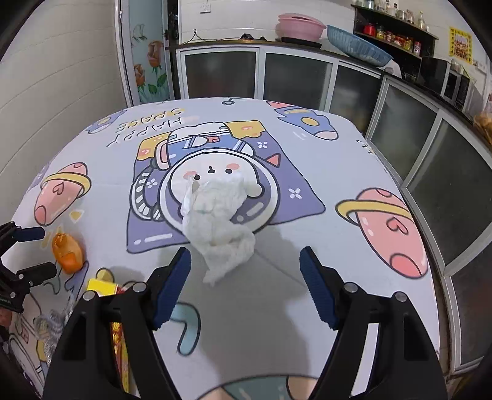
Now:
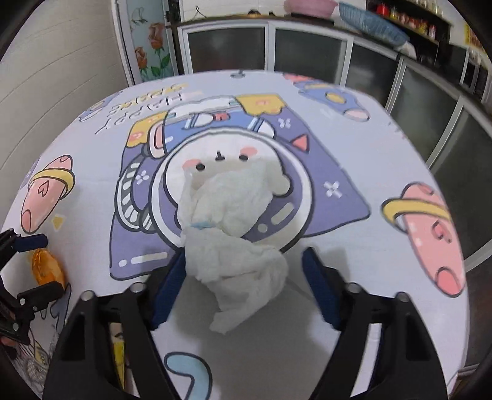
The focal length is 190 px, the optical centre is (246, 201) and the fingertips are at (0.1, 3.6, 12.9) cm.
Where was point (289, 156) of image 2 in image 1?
[263, 170]
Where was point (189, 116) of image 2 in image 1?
[187, 138]
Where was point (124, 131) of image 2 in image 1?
[133, 147]
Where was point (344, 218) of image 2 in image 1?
[303, 213]
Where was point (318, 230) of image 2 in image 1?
[281, 220]
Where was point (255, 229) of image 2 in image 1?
[235, 219]
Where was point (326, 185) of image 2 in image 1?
[290, 190]
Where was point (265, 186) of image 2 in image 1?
[243, 191]
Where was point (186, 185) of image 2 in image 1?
[187, 188]
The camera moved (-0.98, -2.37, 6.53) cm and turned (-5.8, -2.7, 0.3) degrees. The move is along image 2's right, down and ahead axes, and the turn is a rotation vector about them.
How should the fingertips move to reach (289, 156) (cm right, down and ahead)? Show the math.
Match in image 1: (263, 170)
Lens distortion: small
Corrected for the turn = (263, 170) rotated by (5.8, 2.7, -0.3) degrees = (272, 150)
Parallax in x = 272 − 289 = -17 px
Pixels from centre = 272 − 246 = 26 px
Depth = (focal length × move right − pixels from centre × move ahead) ÷ parallax = (190 × (-0.98) − 26 × 6.53) ÷ (-17) = (-186.2 − 169.78) ÷ (-17) = -355.98 ÷ (-17) = 20.9 cm
Right of the camera ≈ 4.9 cm
Down from the camera ≈ -5.1 cm
From the fingertips = (right, down, depth) − fingertips = (4.9, -5.1, 20.9) − (0.1, 3.6, 12.9) = (4.8, -8.7, 8.0) cm
If I closed now, would that point be between the fingertips? no
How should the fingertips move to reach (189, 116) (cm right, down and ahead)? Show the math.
Match in image 1: (187, 138)
Lens distortion: too large to triangulate
Depth ≈ 24.7 cm
Right of the camera ≈ -8.4 cm
Down from the camera ≈ -12.3 cm
From the fingertips = (right, down, depth) − fingertips = (-8.4, -12.3, 24.7) − (0.1, 3.6, 12.9) = (-8.5, -15.9, 11.8) cm
If I closed now, would that point be between the fingertips? no
